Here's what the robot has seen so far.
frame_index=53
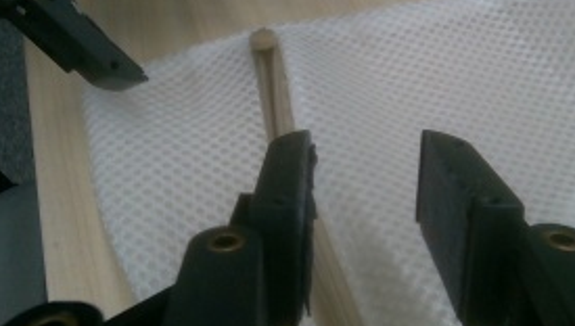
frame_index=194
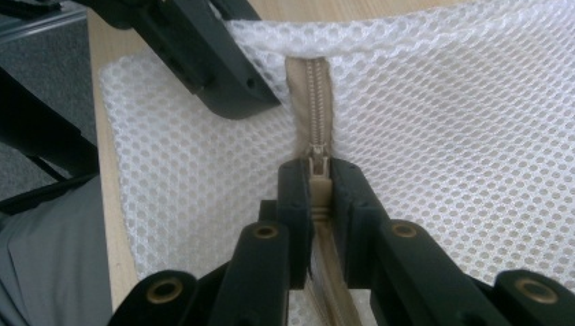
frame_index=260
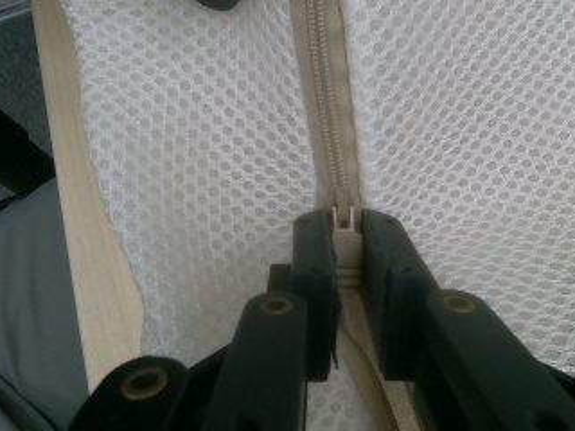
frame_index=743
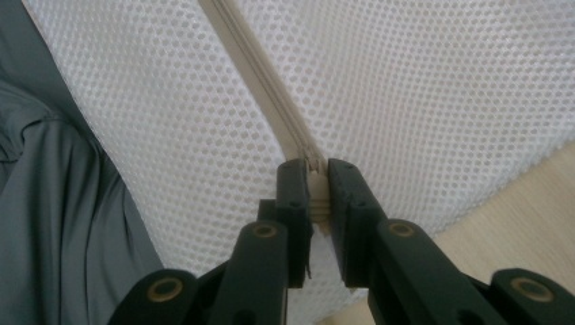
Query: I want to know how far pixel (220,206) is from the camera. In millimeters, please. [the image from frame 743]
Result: Around 98 mm
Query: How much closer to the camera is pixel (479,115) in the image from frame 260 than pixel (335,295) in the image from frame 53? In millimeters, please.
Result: 45 mm
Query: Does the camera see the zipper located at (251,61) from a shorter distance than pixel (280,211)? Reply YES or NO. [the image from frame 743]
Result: NO
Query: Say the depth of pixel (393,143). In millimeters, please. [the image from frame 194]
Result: Around 112 mm
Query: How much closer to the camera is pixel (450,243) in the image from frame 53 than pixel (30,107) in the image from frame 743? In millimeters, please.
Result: 152 mm
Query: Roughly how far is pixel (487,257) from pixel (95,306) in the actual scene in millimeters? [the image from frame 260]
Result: Around 125 mm
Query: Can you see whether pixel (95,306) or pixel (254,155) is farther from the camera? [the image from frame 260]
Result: Pixel (95,306)
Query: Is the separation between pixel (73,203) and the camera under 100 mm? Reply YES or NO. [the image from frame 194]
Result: NO
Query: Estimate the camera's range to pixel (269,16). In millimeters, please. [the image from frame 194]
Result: Around 159 mm
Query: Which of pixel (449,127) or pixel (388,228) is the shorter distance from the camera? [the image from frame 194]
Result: Pixel (388,228)
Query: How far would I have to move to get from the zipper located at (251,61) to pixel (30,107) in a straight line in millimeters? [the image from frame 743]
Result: Around 237 mm
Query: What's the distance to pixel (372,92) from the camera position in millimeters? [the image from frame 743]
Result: Around 126 mm
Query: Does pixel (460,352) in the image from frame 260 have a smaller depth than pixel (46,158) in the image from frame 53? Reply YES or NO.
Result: YES
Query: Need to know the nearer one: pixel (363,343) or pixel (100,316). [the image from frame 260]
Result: Pixel (363,343)
